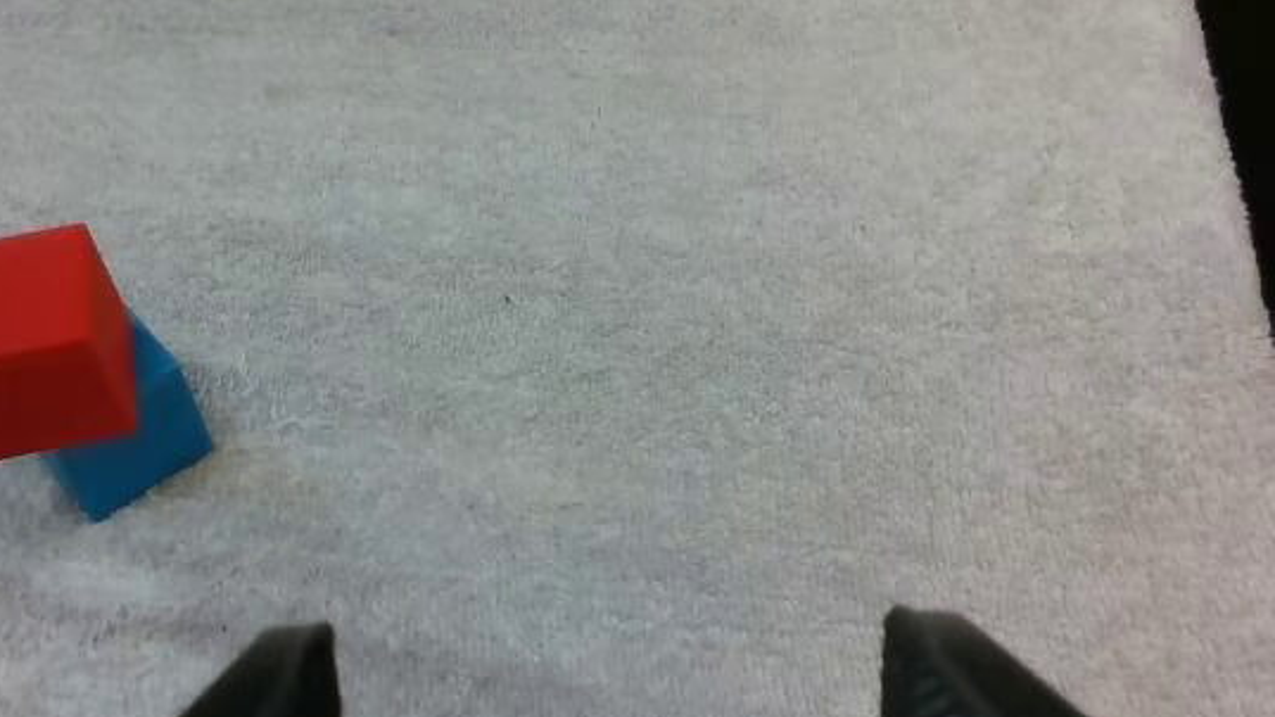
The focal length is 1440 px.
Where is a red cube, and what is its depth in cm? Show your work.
Location: (27, 324)
Opposite edges: (7, 239), (47, 449)
Apparent span = sqrt((47 - 7)**2 + (449 - 239)**2) = 214 px
Physical span ~ 5.0 cm
Depth = focal length * physical span / apparent span = 1440 * 5.0 / 214 = 33.6 cm
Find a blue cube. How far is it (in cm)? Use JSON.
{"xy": [105, 473], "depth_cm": 37.1}
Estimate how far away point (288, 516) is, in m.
0.379
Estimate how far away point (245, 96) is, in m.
0.495
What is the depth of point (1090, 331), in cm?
40.9
